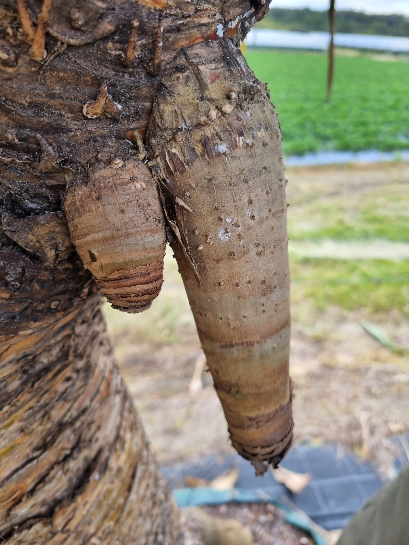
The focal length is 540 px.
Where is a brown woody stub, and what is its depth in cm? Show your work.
Location: (119, 233)
Opposite edges: (106, 166), (136, 311)
Size in pixels = sqrt((136 - 106)^2 + (311 - 166)^2) = 148 px
Physical size: about 8.9 cm
Depth = focal length * physical size / size in pixels = 540 * 8.9 / 148 = 32.5 cm
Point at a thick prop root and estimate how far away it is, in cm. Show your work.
Location: (229, 234)
Opposite edges: (200, 45), (265, 460)
Size in pixels = sqrt((265 - 200)^2 + (460 - 45)^2) = 420 px
Physical size: about 27.1 cm
Depth = focal length * physical size / size in pixels = 540 * 27.1 / 420 = 34.8 cm
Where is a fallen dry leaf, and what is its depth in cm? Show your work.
Location: (291, 479)
Opposite edges: (271, 472), (306, 484)
Size in pixels = sqrt((306 - 271)^2 + (484 - 472)^2) = 37 px
Physical size: about 6.5 cm
Depth = focal length * physical size / size in pixels = 540 * 6.5 / 37 = 94.9 cm
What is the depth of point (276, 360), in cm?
39.7
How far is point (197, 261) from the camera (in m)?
0.357
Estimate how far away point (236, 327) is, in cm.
37.6
